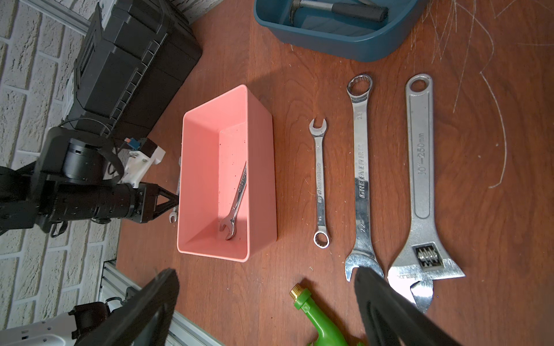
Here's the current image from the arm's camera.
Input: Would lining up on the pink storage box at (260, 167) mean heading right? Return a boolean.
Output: False
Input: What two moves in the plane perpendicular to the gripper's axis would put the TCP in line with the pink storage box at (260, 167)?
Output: Shift 1.6 cm left and 3.7 cm down.
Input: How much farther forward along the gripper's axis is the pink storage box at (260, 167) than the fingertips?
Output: 19.9 cm ahead.
